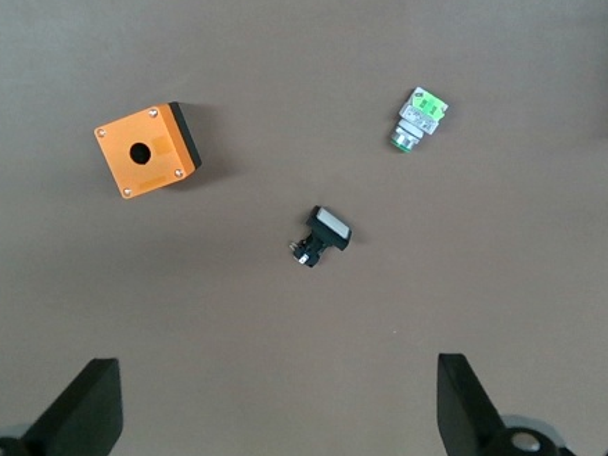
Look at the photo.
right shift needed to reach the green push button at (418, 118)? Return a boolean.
true

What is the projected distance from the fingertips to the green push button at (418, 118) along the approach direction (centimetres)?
39.3

